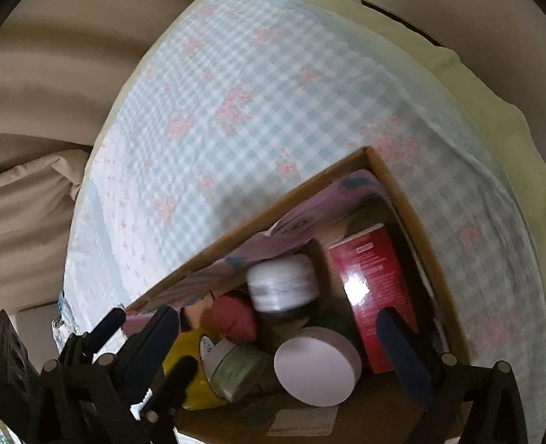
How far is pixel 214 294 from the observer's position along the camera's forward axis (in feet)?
0.805

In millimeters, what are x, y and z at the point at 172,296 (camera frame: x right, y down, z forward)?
(-92, 67, 189)

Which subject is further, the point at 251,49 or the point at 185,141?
the point at 185,141

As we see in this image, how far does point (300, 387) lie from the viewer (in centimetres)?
14.2

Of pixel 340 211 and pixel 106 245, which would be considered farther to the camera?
pixel 106 245

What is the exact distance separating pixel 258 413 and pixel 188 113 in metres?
0.360

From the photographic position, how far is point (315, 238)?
0.606ft

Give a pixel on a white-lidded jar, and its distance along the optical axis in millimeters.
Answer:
[317,365], 135 millimeters

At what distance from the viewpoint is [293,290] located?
0.556 ft

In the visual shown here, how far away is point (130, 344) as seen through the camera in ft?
0.218

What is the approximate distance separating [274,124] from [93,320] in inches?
29.63

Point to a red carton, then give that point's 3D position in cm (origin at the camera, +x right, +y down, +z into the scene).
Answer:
(374, 283), at (6.3, 3.7, 13.0)

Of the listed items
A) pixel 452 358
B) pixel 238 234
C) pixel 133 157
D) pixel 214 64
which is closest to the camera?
pixel 452 358

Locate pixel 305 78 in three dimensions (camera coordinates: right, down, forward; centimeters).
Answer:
(3.0, -13.7, 18.8)

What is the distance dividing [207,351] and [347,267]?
0.540ft

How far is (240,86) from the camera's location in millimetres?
226

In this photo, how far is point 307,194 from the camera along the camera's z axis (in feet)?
0.325

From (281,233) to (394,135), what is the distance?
0.120 m

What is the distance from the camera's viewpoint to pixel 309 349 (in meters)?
0.138
